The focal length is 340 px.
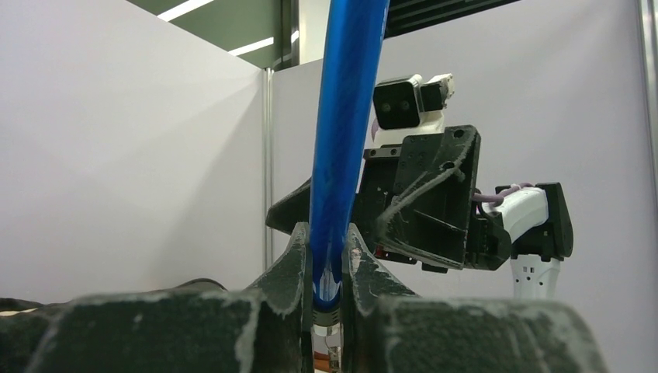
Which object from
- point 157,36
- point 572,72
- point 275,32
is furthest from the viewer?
point 275,32

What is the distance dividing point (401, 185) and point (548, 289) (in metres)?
0.404

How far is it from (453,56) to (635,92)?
1.289ft

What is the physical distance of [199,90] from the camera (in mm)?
956

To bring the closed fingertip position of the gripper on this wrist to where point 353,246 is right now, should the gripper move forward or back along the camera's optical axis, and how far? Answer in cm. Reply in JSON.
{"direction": "back", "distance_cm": 3.9}

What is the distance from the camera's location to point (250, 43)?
1.537 m

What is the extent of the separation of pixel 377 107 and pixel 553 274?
1.386ft

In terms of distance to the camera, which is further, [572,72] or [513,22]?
[513,22]

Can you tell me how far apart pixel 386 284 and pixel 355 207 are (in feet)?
0.643

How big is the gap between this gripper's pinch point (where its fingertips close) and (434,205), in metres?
0.094

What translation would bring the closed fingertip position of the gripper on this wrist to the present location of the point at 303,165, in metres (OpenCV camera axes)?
(-0.098, -0.090, 0.959)

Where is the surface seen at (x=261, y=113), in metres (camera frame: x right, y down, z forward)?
(-0.256, -0.258, 1.174)

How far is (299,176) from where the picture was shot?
1113 mm

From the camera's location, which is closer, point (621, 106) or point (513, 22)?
point (621, 106)

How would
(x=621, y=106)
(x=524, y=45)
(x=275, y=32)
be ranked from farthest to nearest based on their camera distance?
(x=275, y=32) > (x=524, y=45) > (x=621, y=106)

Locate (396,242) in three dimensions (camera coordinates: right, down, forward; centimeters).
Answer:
(3.3, 2.9, 17.7)

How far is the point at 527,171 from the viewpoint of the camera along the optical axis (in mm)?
780

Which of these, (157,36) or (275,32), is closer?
(157,36)

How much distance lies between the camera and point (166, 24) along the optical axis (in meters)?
0.877

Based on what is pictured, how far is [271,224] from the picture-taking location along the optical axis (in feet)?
0.722

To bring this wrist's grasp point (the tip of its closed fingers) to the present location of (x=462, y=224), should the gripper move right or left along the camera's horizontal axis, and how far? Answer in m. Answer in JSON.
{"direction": "right", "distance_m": 0.086}

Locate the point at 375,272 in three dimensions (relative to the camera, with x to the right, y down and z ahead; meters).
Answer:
(0.011, 0.023, 0.091)

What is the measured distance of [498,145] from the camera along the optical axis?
81.2cm

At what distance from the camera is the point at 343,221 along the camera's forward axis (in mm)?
98

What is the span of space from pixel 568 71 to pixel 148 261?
1.069m

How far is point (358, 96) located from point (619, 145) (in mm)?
863

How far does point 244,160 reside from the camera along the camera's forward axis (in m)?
1.091
